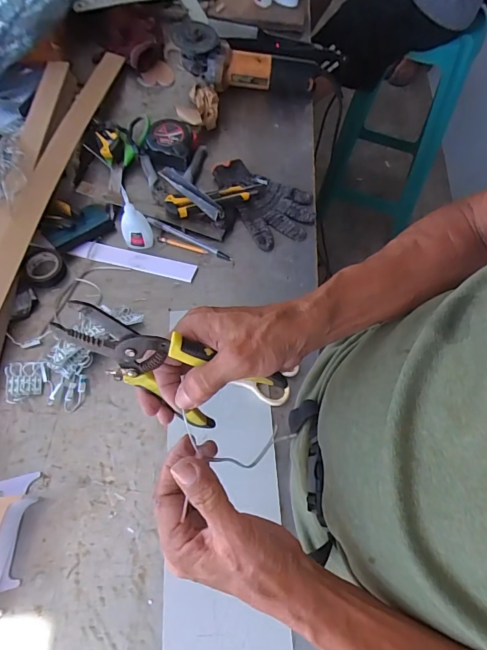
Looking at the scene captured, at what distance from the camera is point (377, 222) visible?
5.286ft

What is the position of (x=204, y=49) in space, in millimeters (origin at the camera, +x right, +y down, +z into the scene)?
(-67, -493, 751)

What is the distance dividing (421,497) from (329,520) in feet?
0.28

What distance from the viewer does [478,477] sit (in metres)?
0.24

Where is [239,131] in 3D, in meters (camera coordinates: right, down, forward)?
(-0.006, -0.364, 0.783)

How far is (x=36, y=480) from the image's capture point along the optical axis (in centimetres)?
49.6

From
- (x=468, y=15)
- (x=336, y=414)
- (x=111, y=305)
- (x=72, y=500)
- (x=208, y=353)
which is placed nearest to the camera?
(x=208, y=353)

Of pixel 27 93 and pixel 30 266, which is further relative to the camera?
pixel 27 93

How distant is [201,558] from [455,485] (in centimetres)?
17.4

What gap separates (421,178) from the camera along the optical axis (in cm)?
149.9

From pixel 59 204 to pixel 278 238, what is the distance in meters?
0.36

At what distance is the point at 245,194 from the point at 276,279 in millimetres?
162

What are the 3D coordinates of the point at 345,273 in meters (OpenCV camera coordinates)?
(0.086, -0.042, 0.333)

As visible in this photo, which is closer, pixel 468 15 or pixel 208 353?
pixel 208 353

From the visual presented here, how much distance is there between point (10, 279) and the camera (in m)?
0.60

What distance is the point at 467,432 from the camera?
0.24 metres

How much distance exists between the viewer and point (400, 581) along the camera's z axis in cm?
26.5

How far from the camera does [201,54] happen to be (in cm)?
76.0

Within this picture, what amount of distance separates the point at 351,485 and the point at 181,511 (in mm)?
129

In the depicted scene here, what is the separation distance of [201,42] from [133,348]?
690 millimetres

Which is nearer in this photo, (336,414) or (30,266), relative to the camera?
(336,414)

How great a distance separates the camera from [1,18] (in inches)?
27.27

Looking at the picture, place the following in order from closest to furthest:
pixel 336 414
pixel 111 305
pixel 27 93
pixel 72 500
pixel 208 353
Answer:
pixel 208 353 < pixel 336 414 < pixel 72 500 < pixel 111 305 < pixel 27 93
